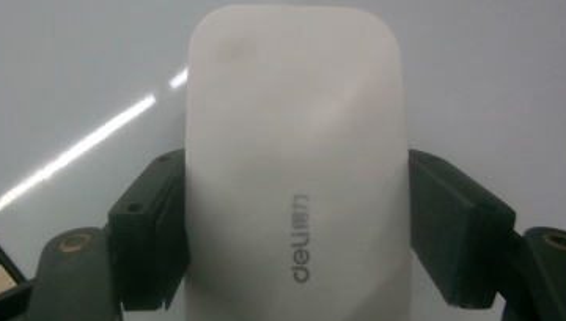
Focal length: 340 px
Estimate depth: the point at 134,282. 7.0 cm
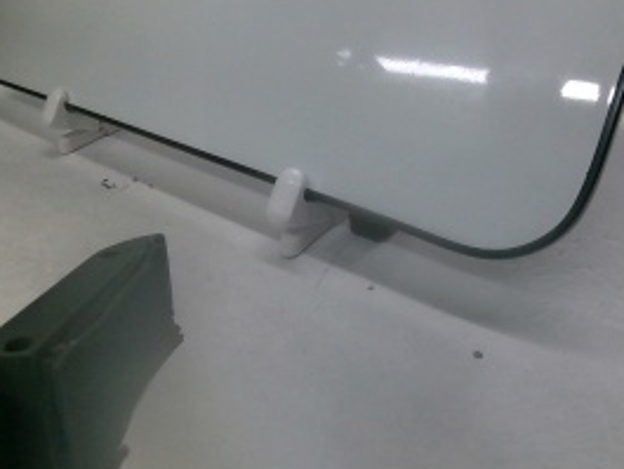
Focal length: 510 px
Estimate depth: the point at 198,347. 18.1 cm
